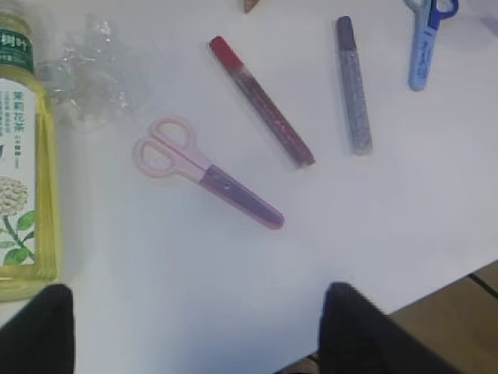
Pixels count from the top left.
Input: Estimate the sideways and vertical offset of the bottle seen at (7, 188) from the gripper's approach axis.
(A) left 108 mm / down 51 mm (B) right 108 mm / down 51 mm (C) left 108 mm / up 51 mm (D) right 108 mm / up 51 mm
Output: (A) left 108 mm / down 51 mm
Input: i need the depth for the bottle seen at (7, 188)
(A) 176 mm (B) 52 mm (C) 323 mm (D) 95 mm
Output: (C) 323 mm
